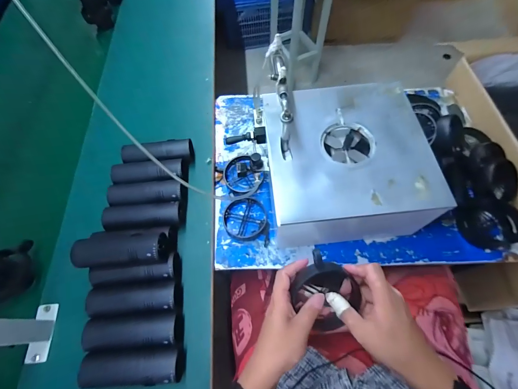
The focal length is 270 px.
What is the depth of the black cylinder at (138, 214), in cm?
58.2
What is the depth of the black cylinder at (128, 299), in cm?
51.2
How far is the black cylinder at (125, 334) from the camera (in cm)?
48.9
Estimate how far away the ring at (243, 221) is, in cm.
61.6
